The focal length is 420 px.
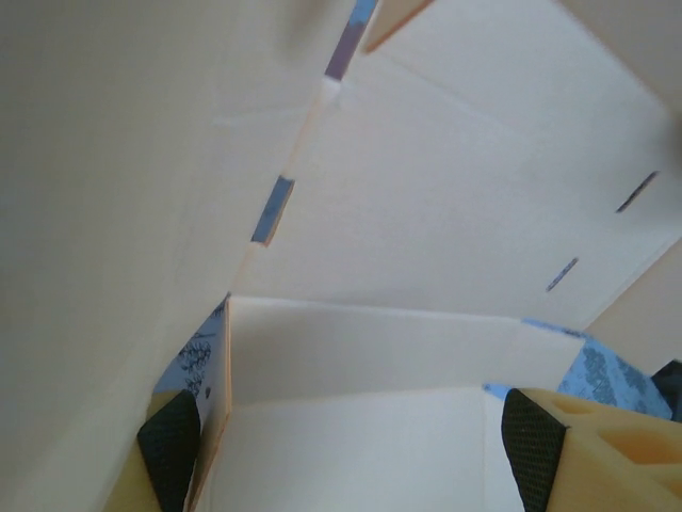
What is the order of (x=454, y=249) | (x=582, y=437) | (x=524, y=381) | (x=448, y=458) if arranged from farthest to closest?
1. (x=524, y=381)
2. (x=448, y=458)
3. (x=454, y=249)
4. (x=582, y=437)

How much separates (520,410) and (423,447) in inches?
4.32

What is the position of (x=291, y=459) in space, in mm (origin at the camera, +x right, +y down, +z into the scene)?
(-19, 73, 148)

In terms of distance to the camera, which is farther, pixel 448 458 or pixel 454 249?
pixel 448 458

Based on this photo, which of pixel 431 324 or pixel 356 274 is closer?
pixel 356 274

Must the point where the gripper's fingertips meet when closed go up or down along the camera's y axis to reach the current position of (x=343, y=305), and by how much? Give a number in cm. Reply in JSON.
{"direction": "up", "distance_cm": 1.8}

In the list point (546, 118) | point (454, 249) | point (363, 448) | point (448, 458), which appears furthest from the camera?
point (448, 458)

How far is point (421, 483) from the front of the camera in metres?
0.177

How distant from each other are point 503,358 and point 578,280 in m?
0.051

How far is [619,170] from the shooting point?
15.1 cm

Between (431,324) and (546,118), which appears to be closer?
(546,118)

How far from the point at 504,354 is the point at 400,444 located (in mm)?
69

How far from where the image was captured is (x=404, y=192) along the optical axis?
121mm

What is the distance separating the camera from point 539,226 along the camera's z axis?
157 millimetres

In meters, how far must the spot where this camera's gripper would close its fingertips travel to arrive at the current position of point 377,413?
0.087

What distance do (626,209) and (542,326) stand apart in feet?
0.220

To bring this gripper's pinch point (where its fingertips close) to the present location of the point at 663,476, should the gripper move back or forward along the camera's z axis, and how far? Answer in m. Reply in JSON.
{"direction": "back", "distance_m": 0.037}

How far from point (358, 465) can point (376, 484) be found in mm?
12

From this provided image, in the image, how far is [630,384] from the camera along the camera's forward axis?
1.484 feet

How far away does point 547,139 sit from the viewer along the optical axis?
0.129m

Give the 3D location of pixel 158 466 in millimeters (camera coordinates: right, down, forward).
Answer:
(-34, 38, 75)

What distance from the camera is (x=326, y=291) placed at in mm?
133

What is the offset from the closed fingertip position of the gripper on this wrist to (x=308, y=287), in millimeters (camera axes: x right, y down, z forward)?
(-13, -25, 35)

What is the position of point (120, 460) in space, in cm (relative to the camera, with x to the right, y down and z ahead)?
(-3.5, 3.2, 6.5)

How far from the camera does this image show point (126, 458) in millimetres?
66

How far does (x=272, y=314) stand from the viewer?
128 mm

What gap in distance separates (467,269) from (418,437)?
0.081 meters
